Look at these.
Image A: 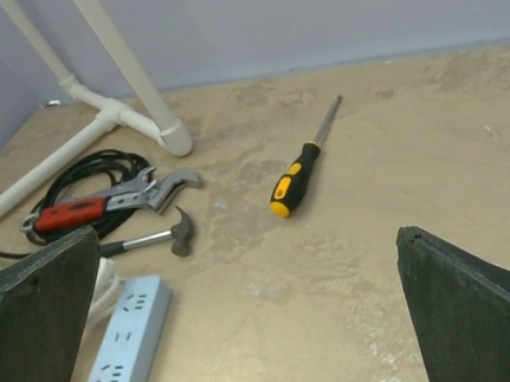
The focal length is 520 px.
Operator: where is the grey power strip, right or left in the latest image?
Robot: left
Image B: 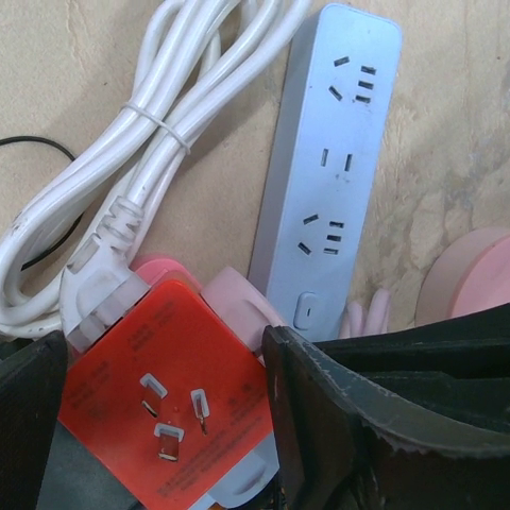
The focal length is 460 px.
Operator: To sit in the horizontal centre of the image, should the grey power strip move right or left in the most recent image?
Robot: left
